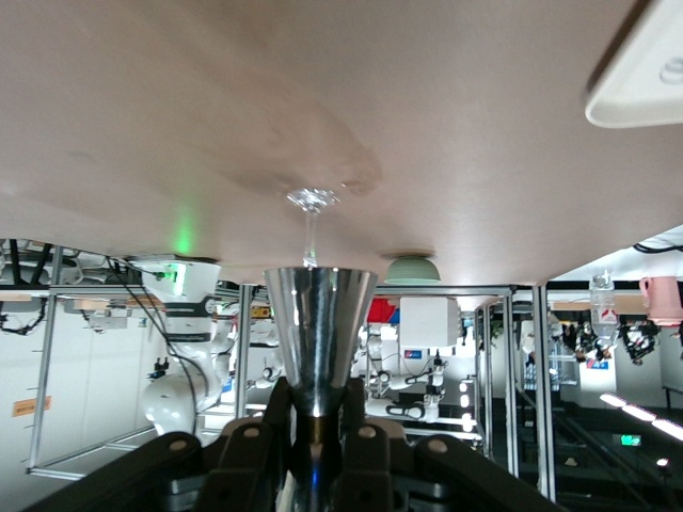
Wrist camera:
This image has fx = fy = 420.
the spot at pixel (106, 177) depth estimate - 45.1cm
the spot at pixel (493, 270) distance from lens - 117.6cm
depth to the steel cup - 13.9cm
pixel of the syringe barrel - Not in view
